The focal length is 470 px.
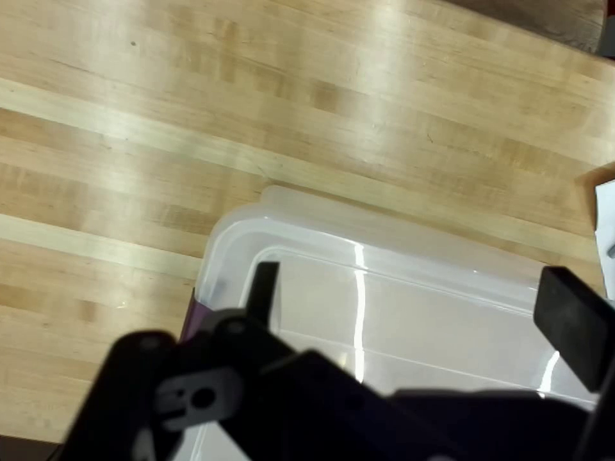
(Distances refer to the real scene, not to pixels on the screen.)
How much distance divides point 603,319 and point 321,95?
36.5 centimetres

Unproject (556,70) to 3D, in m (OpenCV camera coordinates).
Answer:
(0.245, -0.157, 0.453)

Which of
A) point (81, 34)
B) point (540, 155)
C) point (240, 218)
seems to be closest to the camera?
point (240, 218)

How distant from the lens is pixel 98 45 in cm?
42.2

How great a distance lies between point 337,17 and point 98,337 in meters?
0.420

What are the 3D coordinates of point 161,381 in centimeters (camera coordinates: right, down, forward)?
(-3.0, 3.1, 9.8)

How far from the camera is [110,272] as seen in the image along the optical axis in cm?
50.3

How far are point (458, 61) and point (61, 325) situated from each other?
49.6cm

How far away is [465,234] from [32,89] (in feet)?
1.471

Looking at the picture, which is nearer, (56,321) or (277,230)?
(277,230)

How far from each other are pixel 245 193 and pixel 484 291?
248mm

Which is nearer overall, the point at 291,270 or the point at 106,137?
the point at 291,270

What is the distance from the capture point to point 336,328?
1.183 feet

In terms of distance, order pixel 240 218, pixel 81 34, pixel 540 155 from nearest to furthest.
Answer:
pixel 240 218 → pixel 81 34 → pixel 540 155

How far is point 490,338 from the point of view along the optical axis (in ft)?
1.238

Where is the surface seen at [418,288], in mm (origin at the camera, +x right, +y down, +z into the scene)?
(84, 44, 353)

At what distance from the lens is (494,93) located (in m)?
0.457

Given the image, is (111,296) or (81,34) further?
(111,296)

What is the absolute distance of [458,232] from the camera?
51.2 cm

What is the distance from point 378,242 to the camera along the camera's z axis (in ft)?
1.109

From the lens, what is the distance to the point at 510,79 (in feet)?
1.486

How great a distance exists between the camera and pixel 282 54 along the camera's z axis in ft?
1.419

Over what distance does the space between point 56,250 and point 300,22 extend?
13.04 inches
